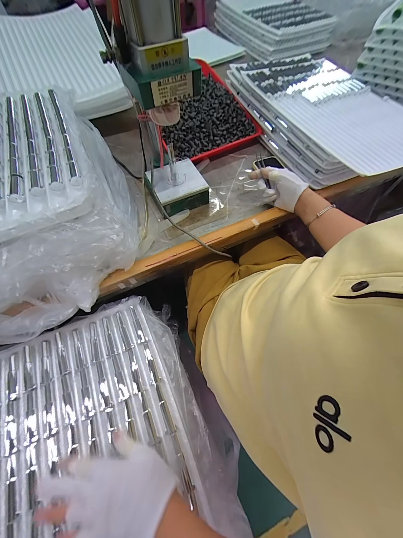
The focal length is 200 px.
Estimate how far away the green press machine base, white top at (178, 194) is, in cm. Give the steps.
Endpoints: (151, 196), (204, 178)
Real span ≈ 13.8 cm
Apparent span = √((204 − 151)² + (196 − 178)²) = 56 px
Distance from the camera = focal length × real span ÷ apparent span = 200 × 13.8 ÷ 56 = 49.3 cm
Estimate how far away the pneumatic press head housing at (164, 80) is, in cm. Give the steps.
Endpoints: (120, 76), (201, 72)
Real span ≈ 12.1 cm
Apparent span = √((201 − 120)² + (76 − 72)²) = 81 px
Distance from the camera = focal length × real span ÷ apparent span = 200 × 12.1 ÷ 81 = 29.9 cm
